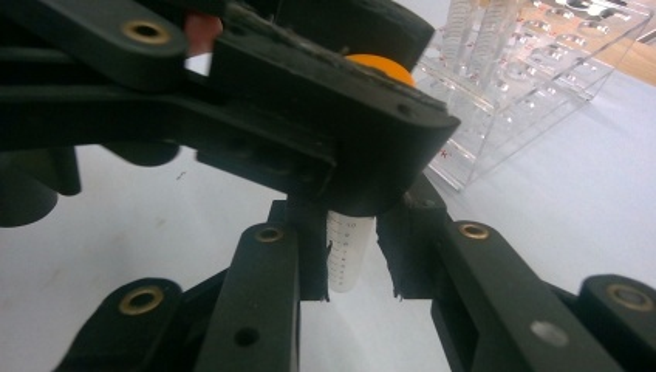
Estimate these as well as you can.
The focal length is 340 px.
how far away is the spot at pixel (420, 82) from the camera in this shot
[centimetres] It's roughly 21.0 centimetres from the lens.
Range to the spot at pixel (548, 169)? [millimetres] Close to 235 millimetres.
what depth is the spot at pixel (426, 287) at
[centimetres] The spot at pixel (426, 287) sits about 8.3 centimetres away.
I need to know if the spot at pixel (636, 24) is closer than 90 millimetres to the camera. No
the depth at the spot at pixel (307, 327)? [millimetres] 181 millimetres from the camera.
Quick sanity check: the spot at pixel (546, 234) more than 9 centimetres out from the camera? Yes
